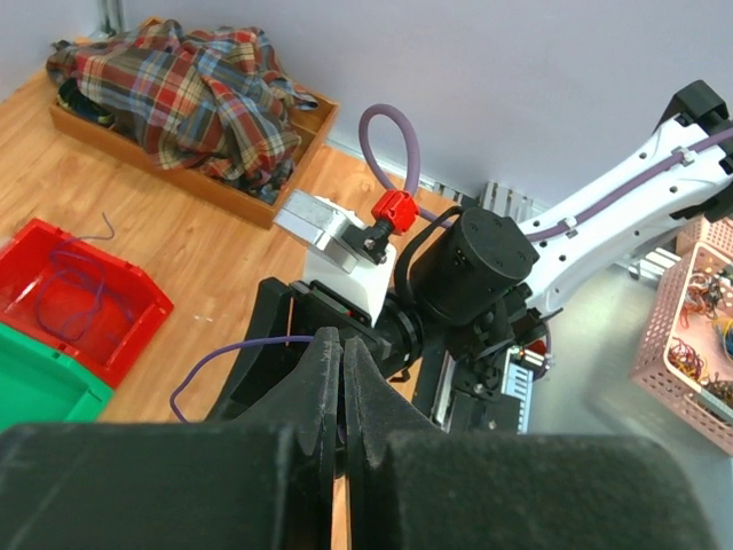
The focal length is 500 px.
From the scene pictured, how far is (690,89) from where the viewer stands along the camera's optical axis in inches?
15.13

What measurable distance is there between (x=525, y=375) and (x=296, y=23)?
640 millimetres

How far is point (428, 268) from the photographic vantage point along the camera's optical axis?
1.079 feet

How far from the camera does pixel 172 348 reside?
597 millimetres

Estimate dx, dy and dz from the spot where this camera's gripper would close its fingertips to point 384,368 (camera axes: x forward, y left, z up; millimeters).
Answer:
(163, -19, -39)

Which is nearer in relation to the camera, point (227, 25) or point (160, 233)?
point (160, 233)

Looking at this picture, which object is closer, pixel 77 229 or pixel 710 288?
pixel 77 229

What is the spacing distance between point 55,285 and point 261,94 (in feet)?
1.198

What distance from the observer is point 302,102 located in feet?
2.537

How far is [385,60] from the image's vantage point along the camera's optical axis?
30.75 inches

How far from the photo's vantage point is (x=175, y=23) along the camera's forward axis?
677mm

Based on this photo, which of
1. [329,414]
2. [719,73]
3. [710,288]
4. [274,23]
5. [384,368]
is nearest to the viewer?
[329,414]

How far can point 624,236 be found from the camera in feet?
1.287

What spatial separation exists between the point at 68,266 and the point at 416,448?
656 millimetres

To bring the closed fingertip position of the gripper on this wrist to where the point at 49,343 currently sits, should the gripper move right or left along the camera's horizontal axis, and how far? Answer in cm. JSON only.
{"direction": "left", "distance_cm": 31.4}

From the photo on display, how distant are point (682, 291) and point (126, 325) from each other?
2.676 feet

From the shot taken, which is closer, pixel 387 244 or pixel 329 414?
pixel 329 414

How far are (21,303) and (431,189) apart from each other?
0.649m

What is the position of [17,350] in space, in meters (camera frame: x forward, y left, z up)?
(0.495, 0.365, -0.079)

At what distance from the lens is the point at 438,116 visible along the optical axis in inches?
32.92

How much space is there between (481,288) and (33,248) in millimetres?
517

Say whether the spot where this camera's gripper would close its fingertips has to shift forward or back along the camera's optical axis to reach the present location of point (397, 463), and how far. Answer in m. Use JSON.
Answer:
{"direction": "back", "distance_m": 0.114}

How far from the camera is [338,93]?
85.0 cm

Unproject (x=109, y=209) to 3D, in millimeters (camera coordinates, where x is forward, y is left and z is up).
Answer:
(662, 354, 91)

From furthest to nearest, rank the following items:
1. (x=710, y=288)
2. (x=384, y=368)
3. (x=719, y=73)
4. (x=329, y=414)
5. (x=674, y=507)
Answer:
(x=710, y=288) → (x=719, y=73) → (x=384, y=368) → (x=329, y=414) → (x=674, y=507)

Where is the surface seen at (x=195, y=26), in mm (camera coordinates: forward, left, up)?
(819, 289, 418)

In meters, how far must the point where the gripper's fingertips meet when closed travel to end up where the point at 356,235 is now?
0.119
